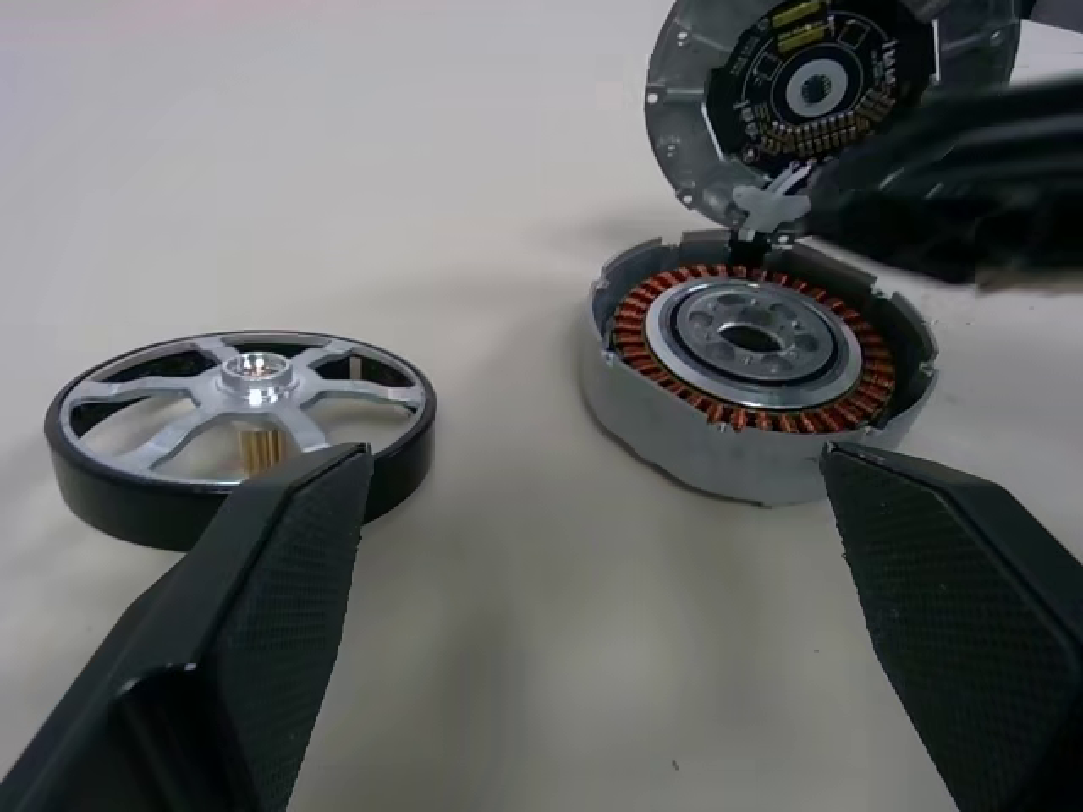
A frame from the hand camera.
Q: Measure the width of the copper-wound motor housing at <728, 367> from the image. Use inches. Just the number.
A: 3.3
